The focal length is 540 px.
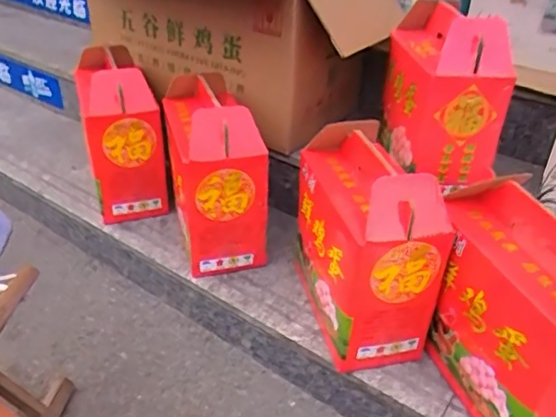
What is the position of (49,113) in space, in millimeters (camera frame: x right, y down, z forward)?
(-697, -292, 1654)

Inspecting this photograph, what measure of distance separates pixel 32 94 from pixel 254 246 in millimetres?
1044

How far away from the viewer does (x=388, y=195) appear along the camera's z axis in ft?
2.523

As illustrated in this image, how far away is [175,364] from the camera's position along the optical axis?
1015 millimetres

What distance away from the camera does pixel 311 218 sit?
89.5 centimetres

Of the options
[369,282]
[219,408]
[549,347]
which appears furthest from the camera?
[219,408]

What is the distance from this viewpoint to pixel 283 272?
1071 mm

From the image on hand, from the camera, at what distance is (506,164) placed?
1.170m

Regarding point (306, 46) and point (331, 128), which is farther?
point (306, 46)

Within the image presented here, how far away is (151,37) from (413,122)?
2.040 feet

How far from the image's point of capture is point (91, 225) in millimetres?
1192

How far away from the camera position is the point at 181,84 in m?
1.201

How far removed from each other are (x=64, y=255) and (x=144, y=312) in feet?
0.975

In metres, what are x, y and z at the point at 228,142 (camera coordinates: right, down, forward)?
(-0.084, -0.110, 0.903)

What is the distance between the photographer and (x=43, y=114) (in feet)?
5.466

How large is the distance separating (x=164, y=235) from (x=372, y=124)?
517 mm

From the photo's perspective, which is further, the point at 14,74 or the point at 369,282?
the point at 14,74

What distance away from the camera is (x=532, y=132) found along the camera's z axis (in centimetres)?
112.8

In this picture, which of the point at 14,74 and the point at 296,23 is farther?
the point at 14,74

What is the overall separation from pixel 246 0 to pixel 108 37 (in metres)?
0.416

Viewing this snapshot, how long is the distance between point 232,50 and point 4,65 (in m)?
1.013

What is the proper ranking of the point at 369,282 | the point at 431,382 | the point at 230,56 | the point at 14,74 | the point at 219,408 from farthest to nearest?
the point at 14,74 > the point at 230,56 > the point at 219,408 > the point at 431,382 > the point at 369,282

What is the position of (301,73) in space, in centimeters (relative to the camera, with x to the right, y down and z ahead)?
(4.6, -26.0, 104.2)
